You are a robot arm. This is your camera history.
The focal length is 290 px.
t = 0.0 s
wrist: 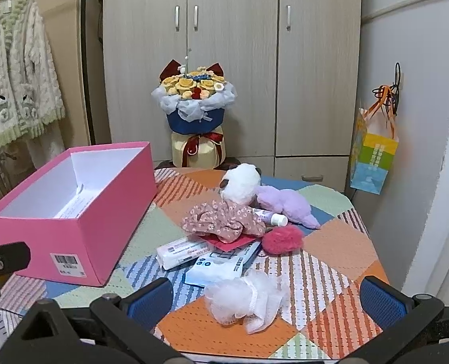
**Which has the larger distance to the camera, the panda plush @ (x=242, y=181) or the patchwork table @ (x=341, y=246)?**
panda plush

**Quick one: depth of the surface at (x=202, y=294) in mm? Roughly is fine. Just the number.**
356

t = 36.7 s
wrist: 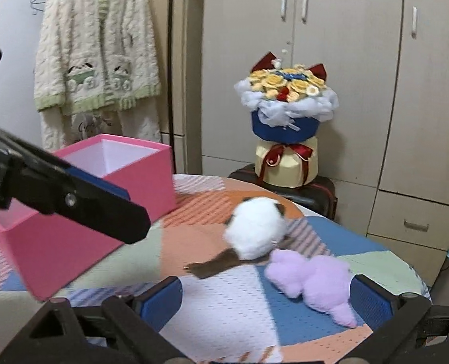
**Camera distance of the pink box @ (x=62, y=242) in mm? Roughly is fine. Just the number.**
324

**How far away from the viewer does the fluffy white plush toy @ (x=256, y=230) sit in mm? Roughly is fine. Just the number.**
353

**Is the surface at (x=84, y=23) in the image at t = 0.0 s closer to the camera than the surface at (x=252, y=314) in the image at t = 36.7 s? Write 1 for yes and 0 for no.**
0

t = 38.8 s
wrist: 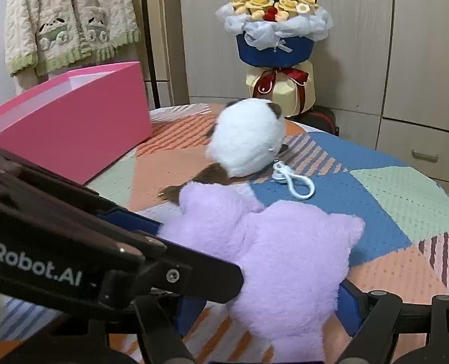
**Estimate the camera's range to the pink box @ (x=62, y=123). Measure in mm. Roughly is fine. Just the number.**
290

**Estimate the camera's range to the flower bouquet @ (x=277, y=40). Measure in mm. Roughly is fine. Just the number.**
625

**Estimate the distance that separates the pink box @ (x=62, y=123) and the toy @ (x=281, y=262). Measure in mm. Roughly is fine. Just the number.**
285

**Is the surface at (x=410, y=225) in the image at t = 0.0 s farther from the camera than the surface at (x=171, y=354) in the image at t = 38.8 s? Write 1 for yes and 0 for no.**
1

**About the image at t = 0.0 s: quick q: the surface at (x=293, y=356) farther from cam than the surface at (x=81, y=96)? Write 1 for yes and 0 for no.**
0

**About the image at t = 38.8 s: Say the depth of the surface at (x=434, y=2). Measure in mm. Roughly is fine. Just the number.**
578

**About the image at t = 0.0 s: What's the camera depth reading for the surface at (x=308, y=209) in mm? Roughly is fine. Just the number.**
499

